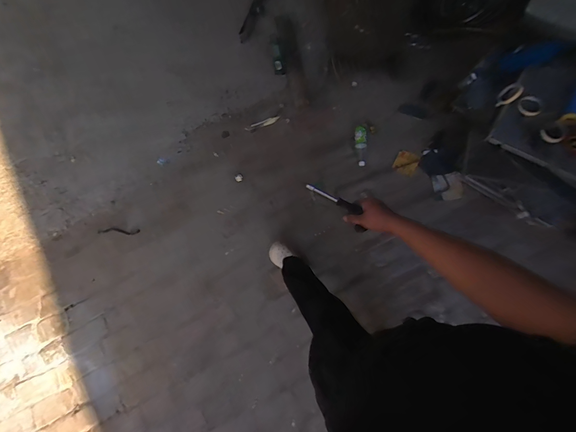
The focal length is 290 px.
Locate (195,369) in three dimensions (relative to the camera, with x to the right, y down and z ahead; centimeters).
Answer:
(-44.9, 74.5, 142.6)

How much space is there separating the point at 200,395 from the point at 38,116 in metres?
1.813

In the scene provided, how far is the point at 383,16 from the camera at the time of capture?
1.436 metres

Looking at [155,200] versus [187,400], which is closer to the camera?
[187,400]

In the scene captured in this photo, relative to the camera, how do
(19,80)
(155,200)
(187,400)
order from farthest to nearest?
(19,80)
(155,200)
(187,400)

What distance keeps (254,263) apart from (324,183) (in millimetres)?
559

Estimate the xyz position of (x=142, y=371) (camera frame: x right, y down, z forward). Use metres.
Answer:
(-0.722, 0.771, 1.455)

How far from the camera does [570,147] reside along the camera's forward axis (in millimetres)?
1151

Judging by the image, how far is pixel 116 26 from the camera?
176.1 cm

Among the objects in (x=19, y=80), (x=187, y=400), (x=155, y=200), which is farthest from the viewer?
(x=19, y=80)

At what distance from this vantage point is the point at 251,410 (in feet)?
4.387

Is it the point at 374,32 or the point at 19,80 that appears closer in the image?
the point at 374,32

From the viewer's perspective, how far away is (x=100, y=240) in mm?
1604

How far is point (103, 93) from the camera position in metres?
1.741

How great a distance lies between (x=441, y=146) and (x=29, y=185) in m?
2.272

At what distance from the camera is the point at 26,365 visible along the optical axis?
150.1 cm

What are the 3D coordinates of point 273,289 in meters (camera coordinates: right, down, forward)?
(-0.072, 0.363, 1.457)

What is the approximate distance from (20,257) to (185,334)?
3.452ft

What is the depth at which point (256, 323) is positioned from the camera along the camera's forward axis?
4.691 ft

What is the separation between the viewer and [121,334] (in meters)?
1.504

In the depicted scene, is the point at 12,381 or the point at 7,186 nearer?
the point at 12,381

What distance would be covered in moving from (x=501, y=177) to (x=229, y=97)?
142.9 centimetres

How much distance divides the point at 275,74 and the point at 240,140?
429 mm
